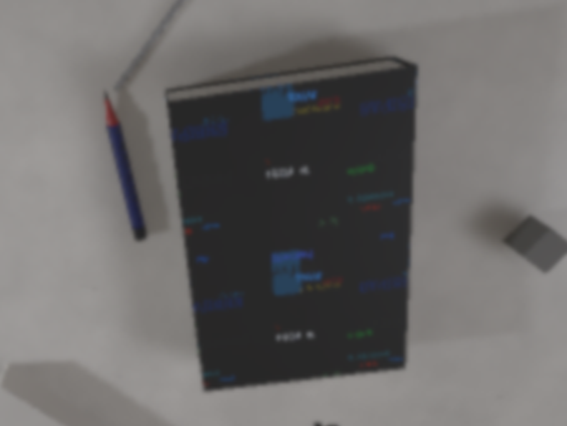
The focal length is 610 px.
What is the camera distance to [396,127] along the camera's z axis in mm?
365

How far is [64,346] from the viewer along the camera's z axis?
41.2 centimetres

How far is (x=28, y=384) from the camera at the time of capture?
16.10 inches

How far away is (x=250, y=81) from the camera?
1.208 feet

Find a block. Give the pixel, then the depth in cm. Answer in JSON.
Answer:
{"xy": [538, 243], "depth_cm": 42.7}

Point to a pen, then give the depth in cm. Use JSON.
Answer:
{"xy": [124, 172], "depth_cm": 36.7}

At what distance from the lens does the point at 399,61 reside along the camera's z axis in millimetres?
375

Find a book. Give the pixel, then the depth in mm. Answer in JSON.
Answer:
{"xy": [298, 220], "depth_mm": 374}

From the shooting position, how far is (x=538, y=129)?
42.4cm
